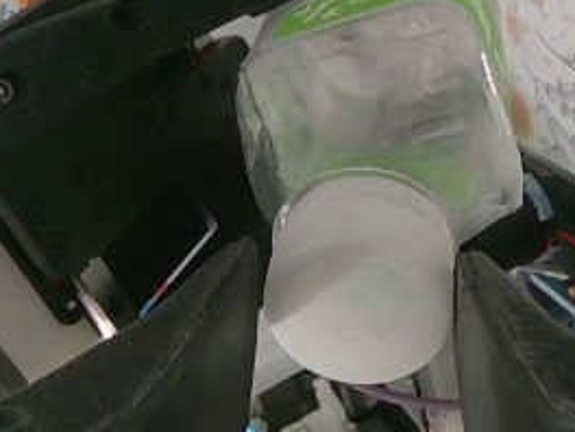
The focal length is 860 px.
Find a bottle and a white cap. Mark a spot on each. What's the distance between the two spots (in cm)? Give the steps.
Bottle: pixel (382, 151), depth ≈ 17.3 cm
White cap: pixel (356, 295), depth ≈ 14.1 cm
Difference across the image ≈ 2.4 cm
Depth difference = 17.3 - 14.1 = 3.2 cm
Total distance = √(difference across the image² + depth difference²) = √(2.4² + 3.2²) = 4.0 cm
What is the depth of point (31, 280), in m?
0.219
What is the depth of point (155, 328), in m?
0.101
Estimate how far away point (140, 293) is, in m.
0.241
